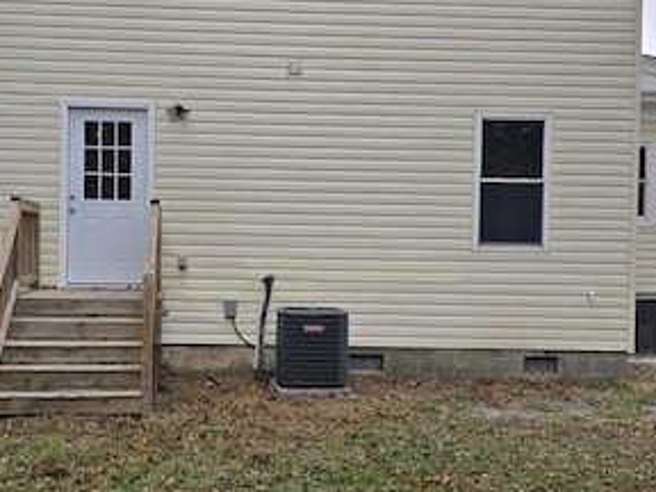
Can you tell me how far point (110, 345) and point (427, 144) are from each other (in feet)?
13.6

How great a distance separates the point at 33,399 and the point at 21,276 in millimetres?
1760

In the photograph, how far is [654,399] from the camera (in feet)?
29.2

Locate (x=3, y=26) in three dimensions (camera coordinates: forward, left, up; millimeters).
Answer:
(8881, 3447, 2336)

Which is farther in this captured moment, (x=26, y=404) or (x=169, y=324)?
(x=169, y=324)

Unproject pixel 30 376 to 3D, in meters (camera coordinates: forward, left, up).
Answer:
(7.20, 2.56, -1.13)

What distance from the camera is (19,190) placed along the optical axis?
8.90 m

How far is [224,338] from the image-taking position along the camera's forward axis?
9.37 m

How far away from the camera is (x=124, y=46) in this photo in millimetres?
9111

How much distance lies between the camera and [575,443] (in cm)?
683

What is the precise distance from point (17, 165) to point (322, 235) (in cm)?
337

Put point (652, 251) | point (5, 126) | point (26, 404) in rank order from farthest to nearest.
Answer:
point (652, 251), point (5, 126), point (26, 404)

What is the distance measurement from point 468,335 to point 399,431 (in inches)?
116

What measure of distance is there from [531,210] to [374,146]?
1.90 m

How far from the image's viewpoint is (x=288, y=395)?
8390mm

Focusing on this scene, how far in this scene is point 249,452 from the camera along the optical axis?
6.21 m

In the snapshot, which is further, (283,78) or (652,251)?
(652,251)

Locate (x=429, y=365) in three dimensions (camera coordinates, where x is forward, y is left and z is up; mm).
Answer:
(9720, -1094, -1322)

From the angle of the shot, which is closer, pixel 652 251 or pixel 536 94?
pixel 536 94

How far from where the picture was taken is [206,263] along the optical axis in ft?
30.5

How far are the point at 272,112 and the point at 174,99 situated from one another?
42.0 inches

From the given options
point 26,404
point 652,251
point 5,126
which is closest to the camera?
point 26,404

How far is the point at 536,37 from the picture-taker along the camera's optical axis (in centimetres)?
981
